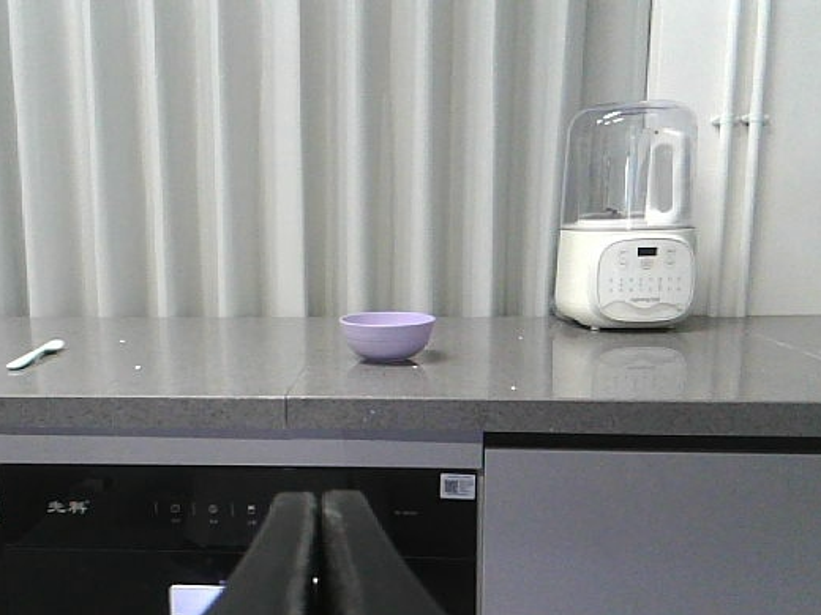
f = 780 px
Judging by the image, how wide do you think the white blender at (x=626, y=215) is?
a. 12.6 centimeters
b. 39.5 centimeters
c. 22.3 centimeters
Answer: c.
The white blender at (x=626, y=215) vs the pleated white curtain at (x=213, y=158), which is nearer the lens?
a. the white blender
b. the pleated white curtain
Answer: a.
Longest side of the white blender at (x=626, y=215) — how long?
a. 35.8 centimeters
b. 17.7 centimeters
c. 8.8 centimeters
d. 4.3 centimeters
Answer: a.
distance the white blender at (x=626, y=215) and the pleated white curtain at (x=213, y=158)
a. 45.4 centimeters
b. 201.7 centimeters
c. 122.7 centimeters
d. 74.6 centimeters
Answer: d.
